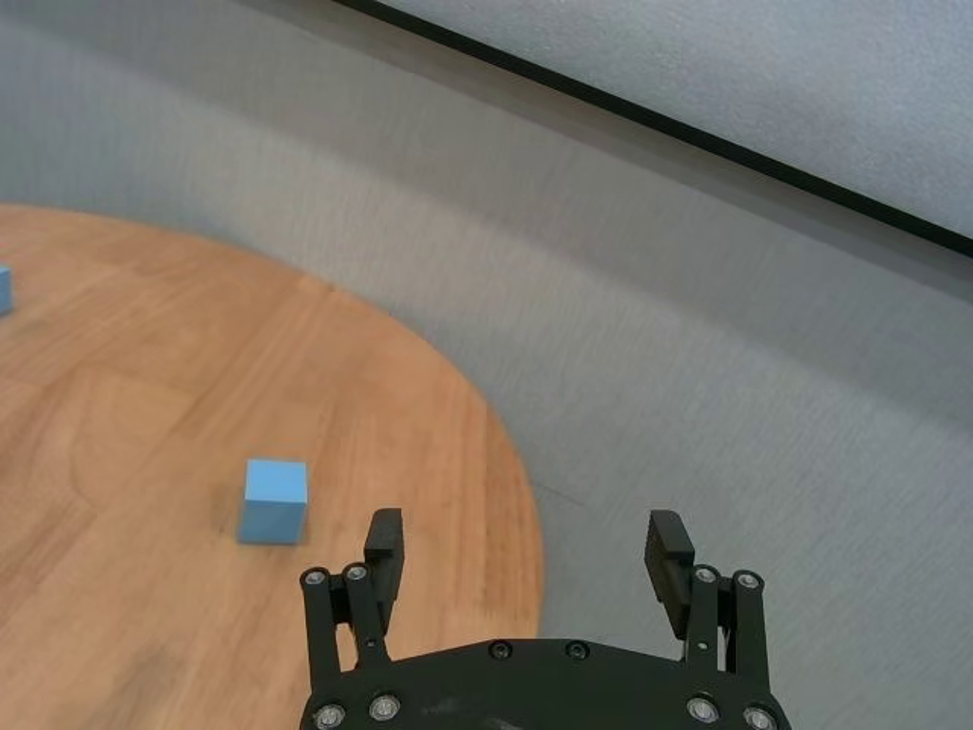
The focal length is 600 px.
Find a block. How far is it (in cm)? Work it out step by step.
Position in the image: (275, 498)
Edges: (270, 543), (276, 461)
Size in the image = √((276 - 270)² + (543 - 461)²) = 82 px
Real size ≈ 4.1 cm
Distance from the camera = focal length × real size / size in the image = 600 × 4.1 / 82 = 30.0 cm
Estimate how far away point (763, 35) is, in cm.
40.7
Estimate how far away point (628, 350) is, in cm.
54.2
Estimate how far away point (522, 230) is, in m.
0.525
